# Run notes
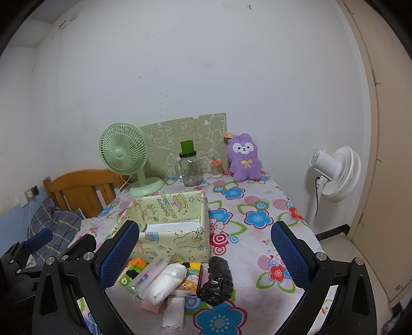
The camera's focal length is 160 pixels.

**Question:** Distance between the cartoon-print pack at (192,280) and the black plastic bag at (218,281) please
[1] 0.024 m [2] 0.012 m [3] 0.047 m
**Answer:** 3

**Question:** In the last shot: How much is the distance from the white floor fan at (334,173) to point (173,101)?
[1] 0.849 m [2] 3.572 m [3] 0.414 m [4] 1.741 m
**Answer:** 1

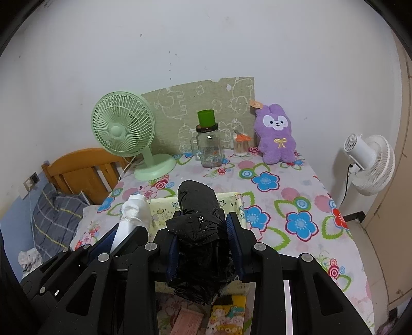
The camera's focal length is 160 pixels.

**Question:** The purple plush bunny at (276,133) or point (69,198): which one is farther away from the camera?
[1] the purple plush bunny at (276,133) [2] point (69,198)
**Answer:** 2

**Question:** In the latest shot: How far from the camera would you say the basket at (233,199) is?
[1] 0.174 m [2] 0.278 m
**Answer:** 2

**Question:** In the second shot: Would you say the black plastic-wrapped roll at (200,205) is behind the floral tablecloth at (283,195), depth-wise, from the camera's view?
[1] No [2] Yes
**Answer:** 1

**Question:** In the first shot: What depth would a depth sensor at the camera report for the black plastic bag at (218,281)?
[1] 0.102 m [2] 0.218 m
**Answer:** 2

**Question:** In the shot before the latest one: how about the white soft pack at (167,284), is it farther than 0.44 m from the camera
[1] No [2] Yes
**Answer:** 1

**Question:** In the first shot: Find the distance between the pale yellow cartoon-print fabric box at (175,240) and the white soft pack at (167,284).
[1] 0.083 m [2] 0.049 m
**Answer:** 1

